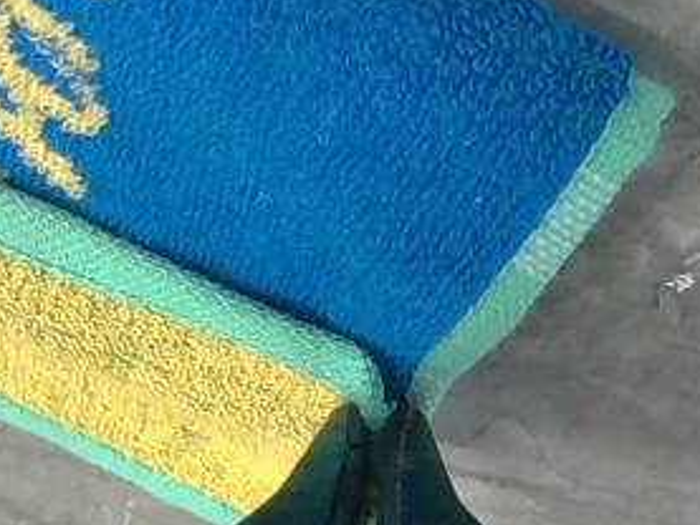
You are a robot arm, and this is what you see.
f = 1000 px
Operator: Compute the depth of the towel located at 168,137 in camera coordinates. (in mm) No need to be exact.
Robot: Approximately 128 mm
Operator: Which is further into the scene, the surface at 612,488 or the surface at 473,188?
Robot: The surface at 612,488
Operator: Report the depth difference of the surface at 77,465 with respect to the surface at 1,314. (in mm) No need to be exact.
Robot: Approximately 37 mm
Operator: Give me the range from the camera to the surface at 519,321. (in mm) No need to be exact.
Robot: Approximately 129 mm
Operator: How long would a straight line from the towel located at 168,137 to the surface at 612,488 be? (in mm) No need to be exact.
Robot: Approximately 90 mm
Operator: Give me the depth of the surface at 392,463. (in mm) No need to be exact.
Robot: Approximately 118 mm
Operator: How far is the surface at 473,188 located from the surface at 392,463? (in mm) No need to be exact.
Robot: Approximately 34 mm
